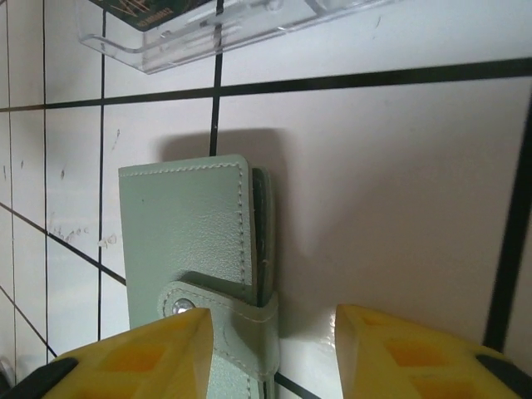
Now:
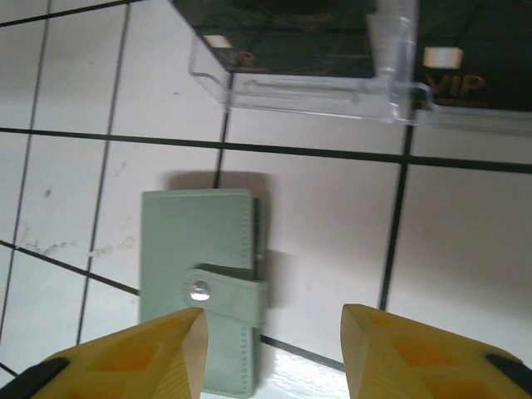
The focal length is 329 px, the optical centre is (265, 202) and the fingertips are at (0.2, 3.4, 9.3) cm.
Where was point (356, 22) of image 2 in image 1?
out of view
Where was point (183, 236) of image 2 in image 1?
[164, 230]
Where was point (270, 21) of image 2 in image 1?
out of view
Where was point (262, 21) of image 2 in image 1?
out of view
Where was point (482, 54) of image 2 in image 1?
out of view
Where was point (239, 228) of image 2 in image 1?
[233, 218]
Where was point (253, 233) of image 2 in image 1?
[254, 226]
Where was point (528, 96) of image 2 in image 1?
out of view
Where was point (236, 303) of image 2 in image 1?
[233, 337]
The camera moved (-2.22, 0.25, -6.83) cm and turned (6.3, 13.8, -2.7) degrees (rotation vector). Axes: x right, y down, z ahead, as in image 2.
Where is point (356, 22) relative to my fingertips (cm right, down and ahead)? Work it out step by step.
Same point in image 1: out of view, so can't triangulate
Depth ≈ 12.2 cm
Right of the camera = (x - centre x) × depth / focal length = (356 - 265) × 12.2 / 329 = 3.4 cm
Down from the camera = (y - centre y) × depth / focal length = (22 - 202) × 12.2 / 329 = -6.7 cm
From the fingertips = (right, down, depth) - fingertips = (3.4, -6.7, 12.2) - (0.2, 3.4, 9.3) = (3.2, -10.1, 2.9) cm
Would the fingertips close on that exact spot? no
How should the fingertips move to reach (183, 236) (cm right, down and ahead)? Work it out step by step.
Same point in image 1: (164, 230)
Lens distortion: small
With the camera's turn undone = (164, 230) rotated by (-6.3, -13.8, 2.7) degrees = (63, 265)
Shift in x = 63 - 183 = -120 px
Pixels from centre = 63 - 265 = -202 px
Depth = (focal length × move right - pixels from centre × move ahead) / shift = (329 × (-2.22) - (-202) × (-6.83)) / (-120) = (-730.38 - 1379.66) / (-120) = -2110.04 / (-120) = 17.6 cm
Right of the camera = (x - centre x) × depth / focal length = (183 - 265) × 17.6 / 329 = -4.4 cm
Down from the camera = (y - centre y) × depth / focal length = (236 - 202) × 17.6 / 329 = 1.8 cm
From the fingertips = (right, down, depth) - fingertips = (-4.4, 1.8, 17.6) - (0.2, 3.4, 9.3) = (-4.6, -1.6, 8.3) cm
Would the fingertips close on that exact spot? no
